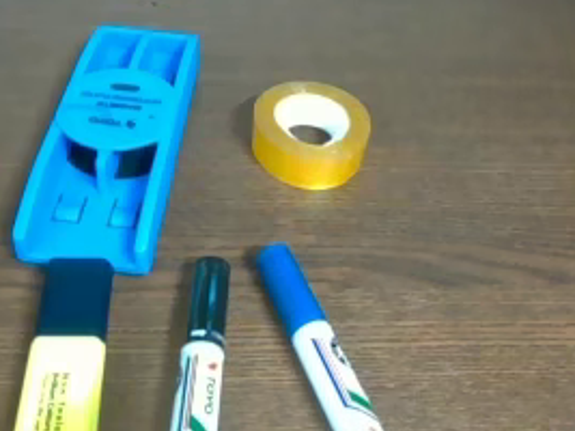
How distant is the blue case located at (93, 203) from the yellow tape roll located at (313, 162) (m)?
0.096
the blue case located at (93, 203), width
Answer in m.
0.055
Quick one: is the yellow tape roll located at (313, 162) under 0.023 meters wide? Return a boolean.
False
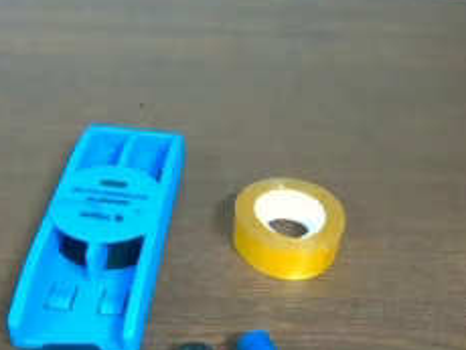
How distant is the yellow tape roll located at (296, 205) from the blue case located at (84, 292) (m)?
0.116
